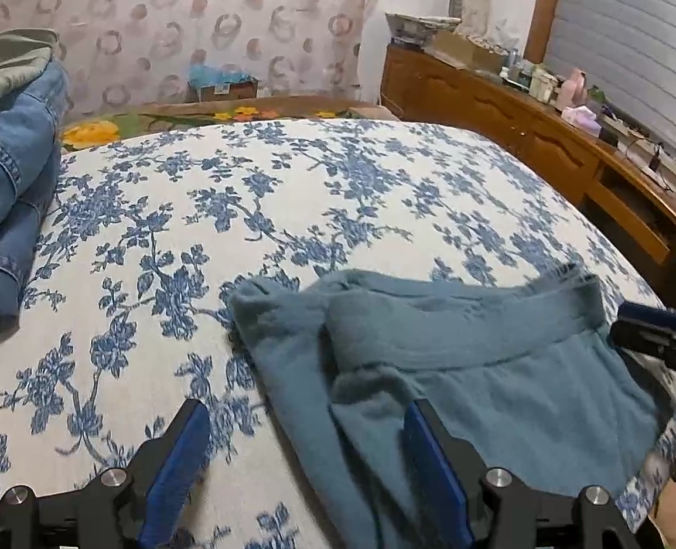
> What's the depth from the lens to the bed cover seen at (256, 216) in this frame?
Estimated at 24.8cm.
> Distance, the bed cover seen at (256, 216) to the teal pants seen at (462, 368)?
About 16.8cm.
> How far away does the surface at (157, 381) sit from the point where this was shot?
I'd estimate 14.5cm.
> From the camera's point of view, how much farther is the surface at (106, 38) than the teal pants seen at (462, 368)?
The surface at (106, 38) is 116.6cm farther back.
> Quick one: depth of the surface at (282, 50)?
About 180.8cm from the camera.
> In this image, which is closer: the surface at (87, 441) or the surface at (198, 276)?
That would be the surface at (87, 441).
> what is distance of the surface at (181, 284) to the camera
It's roughly 19.0cm from the lens.
